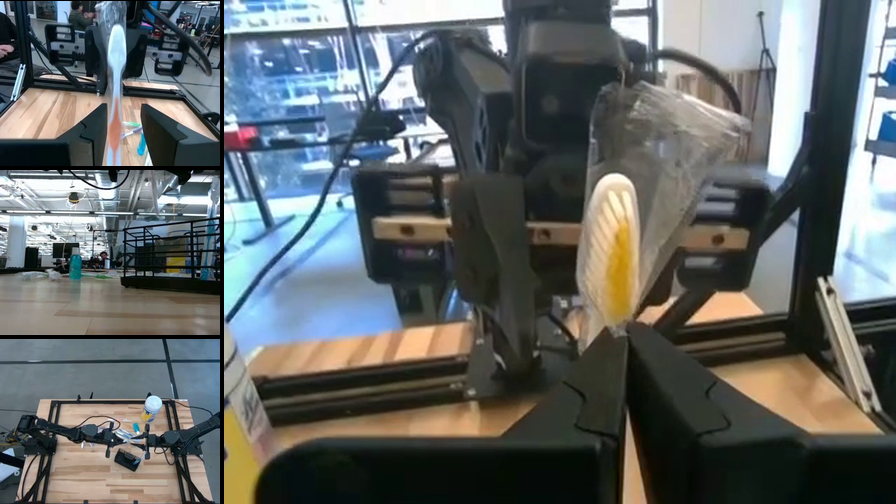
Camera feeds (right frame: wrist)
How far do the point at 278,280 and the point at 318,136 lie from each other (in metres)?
1.437

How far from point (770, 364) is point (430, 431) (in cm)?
41.0

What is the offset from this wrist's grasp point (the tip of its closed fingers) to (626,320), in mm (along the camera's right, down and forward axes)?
(-1, -4, -3)

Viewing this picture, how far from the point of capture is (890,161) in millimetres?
4024

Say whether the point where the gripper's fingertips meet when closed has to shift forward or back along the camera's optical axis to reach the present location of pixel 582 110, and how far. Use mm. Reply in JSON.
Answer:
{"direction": "forward", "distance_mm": 94}

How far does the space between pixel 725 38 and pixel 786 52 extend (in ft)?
1.973

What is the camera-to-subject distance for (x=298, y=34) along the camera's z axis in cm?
394.1

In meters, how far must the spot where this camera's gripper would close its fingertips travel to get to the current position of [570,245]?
0.108

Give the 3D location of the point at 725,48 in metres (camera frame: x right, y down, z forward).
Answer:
(1.583, -1.942, 4.224)

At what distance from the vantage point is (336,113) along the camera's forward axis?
3.952 metres

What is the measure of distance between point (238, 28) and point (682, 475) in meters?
5.077

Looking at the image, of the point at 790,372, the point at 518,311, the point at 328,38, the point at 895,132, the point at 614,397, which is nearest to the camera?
the point at 614,397

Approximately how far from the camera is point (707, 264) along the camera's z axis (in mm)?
219

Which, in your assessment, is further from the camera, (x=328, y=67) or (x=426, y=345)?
(x=328, y=67)

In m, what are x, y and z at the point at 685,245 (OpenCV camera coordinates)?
(0.060, -0.003, 0.212)

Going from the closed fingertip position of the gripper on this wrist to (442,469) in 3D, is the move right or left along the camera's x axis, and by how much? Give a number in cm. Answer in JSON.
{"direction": "left", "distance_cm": 2.6}

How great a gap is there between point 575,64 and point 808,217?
1.331ft

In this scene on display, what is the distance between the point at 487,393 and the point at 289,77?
447.3 cm

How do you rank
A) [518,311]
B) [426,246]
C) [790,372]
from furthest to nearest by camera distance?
[790,372] → [426,246] → [518,311]

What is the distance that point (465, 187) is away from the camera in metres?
0.186

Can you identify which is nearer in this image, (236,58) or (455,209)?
(455,209)

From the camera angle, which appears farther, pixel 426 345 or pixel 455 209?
pixel 426 345

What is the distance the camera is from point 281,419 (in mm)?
535

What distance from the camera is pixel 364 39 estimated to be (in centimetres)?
396.9

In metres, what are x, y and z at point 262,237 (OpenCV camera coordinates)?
(-2.507, -0.124, 3.953)

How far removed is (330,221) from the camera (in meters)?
4.303

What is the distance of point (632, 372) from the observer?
8.6cm
